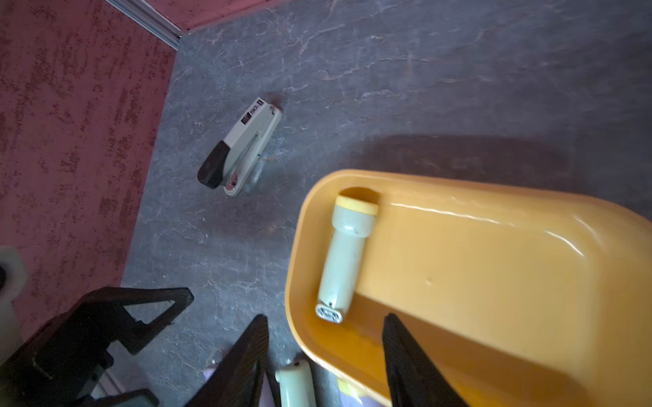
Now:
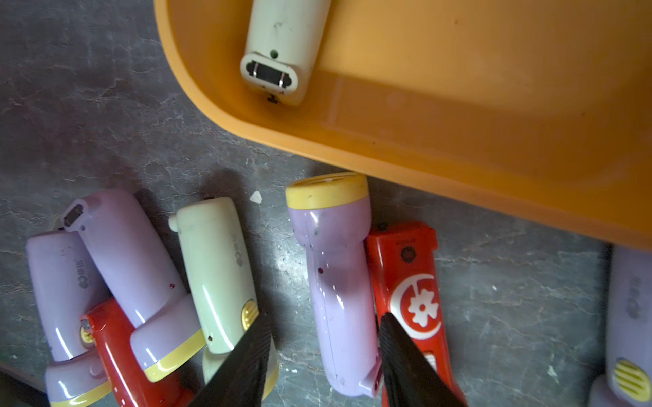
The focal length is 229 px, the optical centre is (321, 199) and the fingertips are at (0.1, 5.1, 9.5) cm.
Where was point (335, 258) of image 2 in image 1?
out of view
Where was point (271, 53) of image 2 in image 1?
[329, 303]
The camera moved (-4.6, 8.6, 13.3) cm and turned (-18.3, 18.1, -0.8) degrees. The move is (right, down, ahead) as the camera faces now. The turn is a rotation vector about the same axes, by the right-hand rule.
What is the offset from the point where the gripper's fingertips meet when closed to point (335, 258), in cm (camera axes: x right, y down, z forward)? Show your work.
Same point in image 1: out of view, so can't triangulate
Depth by eye ≈ 11.8 cm
Right of the camera = (x - centre x) · depth / focal length = (335 - 321) · 11.8 / 229 = 0.7 cm
Down from the camera = (y - centre y) · depth / focal length = (258 - 199) · 11.8 / 229 = 3.0 cm
From the fingertips = (right, down, depth) - fingertips = (0.7, 3.0, 11.8) - (0.1, 5.1, 9.5) = (0.6, -2.1, 2.3) cm
If I closed now, would that point be between the fingertips? no
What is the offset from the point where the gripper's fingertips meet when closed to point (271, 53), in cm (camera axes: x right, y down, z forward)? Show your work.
Same point in image 1: (329, 303)
Lens distortion: small, but non-square pixels can throw off triangulation
Depth by eye ≈ 11.0 cm
Right of the camera ≈ -2.4 cm
Down from the camera ≈ -6.5 cm
From the fingertips = (right, down, depth) - fingertips = (-2.4, -6.5, 11.0) - (0.1, 5.1, 9.5) = (-2.5, -11.6, 1.5) cm
If I closed now, would that point be between the fingertips? no
